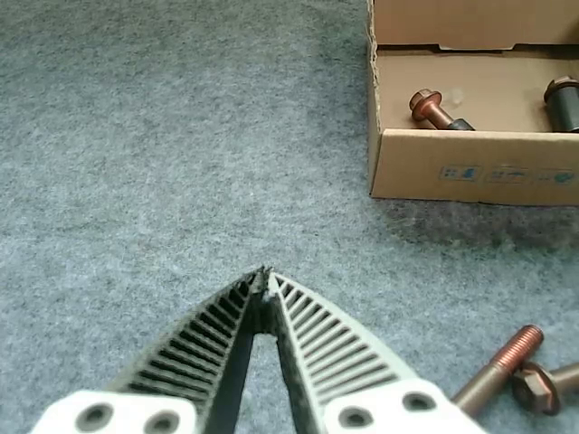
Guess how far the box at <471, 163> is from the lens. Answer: Approx. 19.7cm.
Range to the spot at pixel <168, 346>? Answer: Approx. 9.2cm.
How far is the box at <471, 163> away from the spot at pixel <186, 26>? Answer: Approx. 25.8cm.
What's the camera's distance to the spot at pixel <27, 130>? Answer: Approx. 28.3cm.
